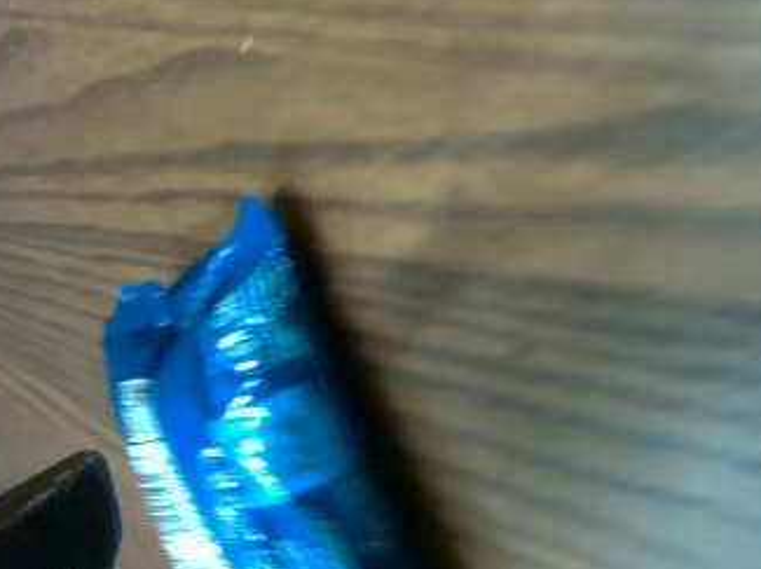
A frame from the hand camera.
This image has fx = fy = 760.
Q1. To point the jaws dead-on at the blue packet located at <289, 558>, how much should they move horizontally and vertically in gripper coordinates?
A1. left by 2.9 centimeters; down by 4.1 centimeters

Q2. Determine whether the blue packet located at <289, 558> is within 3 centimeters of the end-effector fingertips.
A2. nope

